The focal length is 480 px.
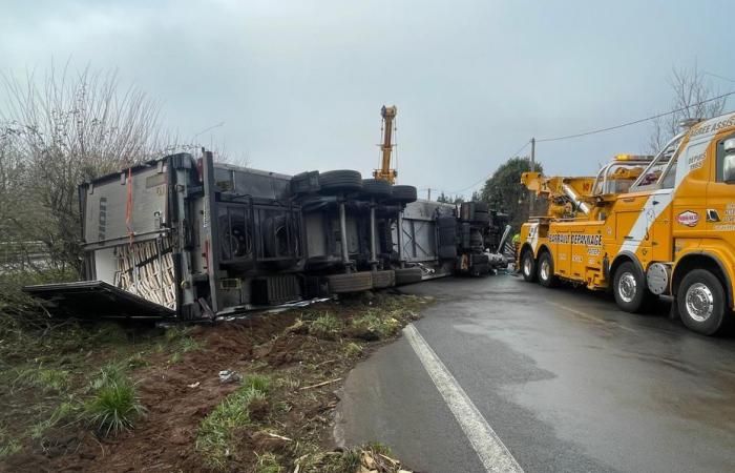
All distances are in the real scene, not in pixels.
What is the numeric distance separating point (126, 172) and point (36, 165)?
351cm

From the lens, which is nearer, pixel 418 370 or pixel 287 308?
pixel 418 370

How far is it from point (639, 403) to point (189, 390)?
4.12 meters

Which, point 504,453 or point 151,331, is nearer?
point 504,453

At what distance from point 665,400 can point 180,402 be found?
4.32 metres

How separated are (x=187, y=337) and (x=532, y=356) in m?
4.43

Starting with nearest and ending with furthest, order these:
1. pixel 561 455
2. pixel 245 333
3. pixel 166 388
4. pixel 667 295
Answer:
1. pixel 561 455
2. pixel 166 388
3. pixel 245 333
4. pixel 667 295

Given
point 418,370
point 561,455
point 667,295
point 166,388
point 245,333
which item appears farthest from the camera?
point 667,295

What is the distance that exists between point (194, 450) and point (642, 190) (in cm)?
877

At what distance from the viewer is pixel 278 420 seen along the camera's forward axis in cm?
381

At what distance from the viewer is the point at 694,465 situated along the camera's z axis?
124 inches

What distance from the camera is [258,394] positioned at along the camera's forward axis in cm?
418

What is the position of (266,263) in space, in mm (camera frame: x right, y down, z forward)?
(-1619, 428, 7691)

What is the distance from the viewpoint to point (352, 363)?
5.66m

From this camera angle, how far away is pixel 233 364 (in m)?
5.52

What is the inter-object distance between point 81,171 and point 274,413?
8.49 metres

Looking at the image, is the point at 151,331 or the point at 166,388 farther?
the point at 151,331

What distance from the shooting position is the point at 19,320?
614 centimetres

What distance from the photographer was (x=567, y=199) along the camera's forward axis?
13.6 m

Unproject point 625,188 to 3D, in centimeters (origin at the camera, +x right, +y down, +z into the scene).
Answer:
(545, -101, 1019)

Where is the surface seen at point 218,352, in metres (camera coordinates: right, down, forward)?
(-1.79, 1.40, 5.82)

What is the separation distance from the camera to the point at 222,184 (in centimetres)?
704

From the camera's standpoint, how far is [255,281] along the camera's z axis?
7660 mm
